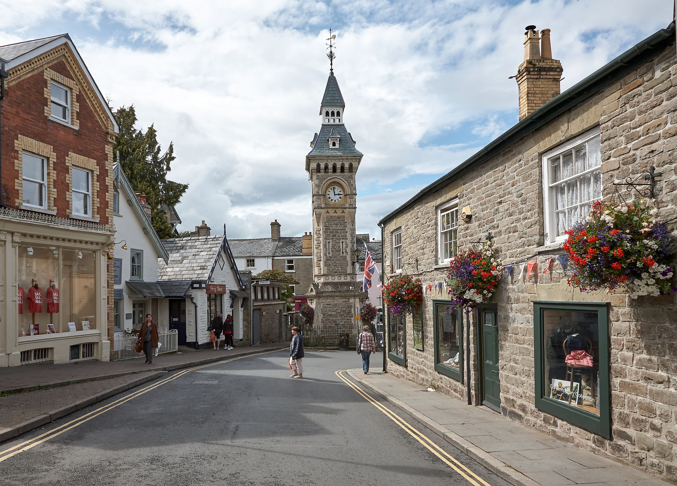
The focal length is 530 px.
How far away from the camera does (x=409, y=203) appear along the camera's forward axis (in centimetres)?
1664

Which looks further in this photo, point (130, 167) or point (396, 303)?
point (130, 167)

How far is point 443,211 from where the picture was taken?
46.7ft

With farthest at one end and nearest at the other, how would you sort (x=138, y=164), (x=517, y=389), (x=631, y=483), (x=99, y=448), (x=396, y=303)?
1. (x=138, y=164)
2. (x=396, y=303)
3. (x=517, y=389)
4. (x=99, y=448)
5. (x=631, y=483)

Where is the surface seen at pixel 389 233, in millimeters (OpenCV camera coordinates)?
(1952, -347, 20094)

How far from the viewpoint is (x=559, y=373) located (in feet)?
27.9

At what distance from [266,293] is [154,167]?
13.8 m

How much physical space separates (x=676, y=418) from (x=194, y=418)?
7901 mm

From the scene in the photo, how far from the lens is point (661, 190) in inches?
249

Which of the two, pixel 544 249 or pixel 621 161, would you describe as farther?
pixel 544 249

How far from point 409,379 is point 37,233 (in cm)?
1278

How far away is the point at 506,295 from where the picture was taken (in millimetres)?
10305

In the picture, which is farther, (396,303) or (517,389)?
(396,303)

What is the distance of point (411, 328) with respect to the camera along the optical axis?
1691 centimetres

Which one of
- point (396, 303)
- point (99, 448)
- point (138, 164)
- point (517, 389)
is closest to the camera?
point (99, 448)

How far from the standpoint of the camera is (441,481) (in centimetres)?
669

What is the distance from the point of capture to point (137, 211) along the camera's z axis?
25422 millimetres

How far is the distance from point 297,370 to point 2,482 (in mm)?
11204

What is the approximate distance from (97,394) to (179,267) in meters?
17.8

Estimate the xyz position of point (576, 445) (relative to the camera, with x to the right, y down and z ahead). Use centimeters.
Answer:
(359, 307, 795)

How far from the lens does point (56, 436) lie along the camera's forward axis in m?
8.78

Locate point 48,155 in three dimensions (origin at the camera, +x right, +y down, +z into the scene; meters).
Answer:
(-9.66, -2.90, 17.52)

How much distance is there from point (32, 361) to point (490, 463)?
50.2ft
